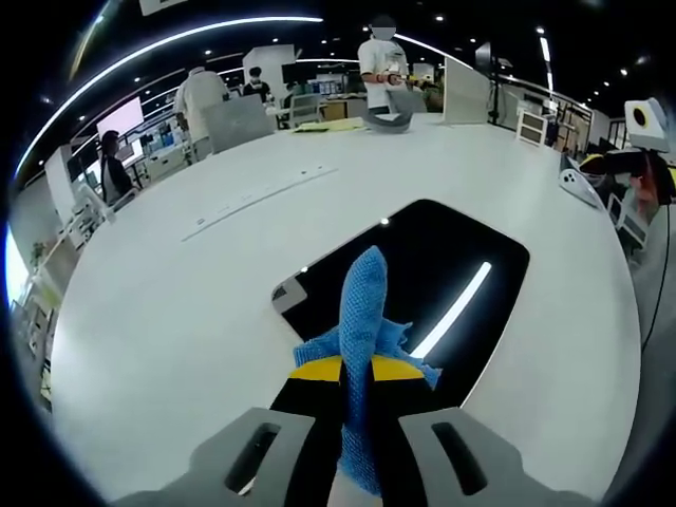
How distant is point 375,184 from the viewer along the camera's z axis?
0.323 m

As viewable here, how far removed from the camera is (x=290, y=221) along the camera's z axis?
0.854ft

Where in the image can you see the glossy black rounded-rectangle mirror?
(465, 254)

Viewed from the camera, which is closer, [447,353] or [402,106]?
[447,353]

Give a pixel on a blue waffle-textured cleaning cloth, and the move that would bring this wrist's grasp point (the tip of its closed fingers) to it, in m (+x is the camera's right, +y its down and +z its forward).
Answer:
(361, 317), offset (0.008, -0.020, -0.012)

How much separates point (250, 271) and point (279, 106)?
450.5cm

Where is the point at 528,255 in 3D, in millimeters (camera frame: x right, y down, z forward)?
(195, -4, 187)

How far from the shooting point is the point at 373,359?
10.1 cm

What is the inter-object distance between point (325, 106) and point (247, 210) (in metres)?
4.547

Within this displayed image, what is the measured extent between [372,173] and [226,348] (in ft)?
1.081

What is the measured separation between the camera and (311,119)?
2.594 metres

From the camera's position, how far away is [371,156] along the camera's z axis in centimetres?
42.9

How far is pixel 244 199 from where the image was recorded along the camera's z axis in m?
0.321

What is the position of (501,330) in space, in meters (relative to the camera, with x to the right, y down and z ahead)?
(0.113, 0.053, 0.133)

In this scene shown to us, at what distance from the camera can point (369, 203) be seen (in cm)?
28.0

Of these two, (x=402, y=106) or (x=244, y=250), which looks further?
(x=402, y=106)

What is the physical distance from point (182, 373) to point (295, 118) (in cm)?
301.7

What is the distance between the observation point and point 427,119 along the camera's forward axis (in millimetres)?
941

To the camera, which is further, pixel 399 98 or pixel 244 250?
pixel 399 98
